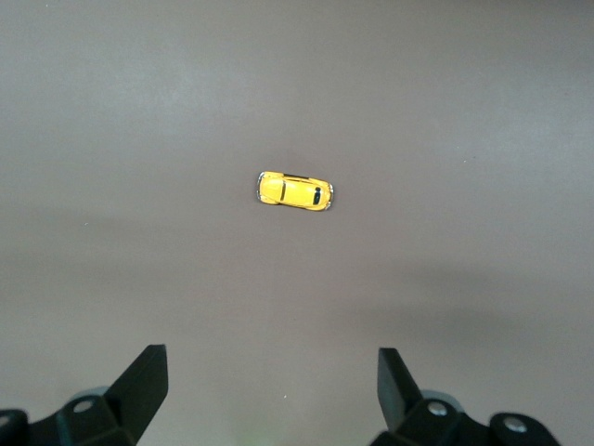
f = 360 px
(1) quick check: point (x=185, y=403) or point (x=326, y=45) closer to cam?
Solution: Point (x=326, y=45).
(2) Out of point (x=497, y=431) and point (x=68, y=129), which is closer in?
Solution: Point (x=497, y=431).
(3) Depth estimate for point (x=208, y=174), please. Round it.
Solution: ~22 in.
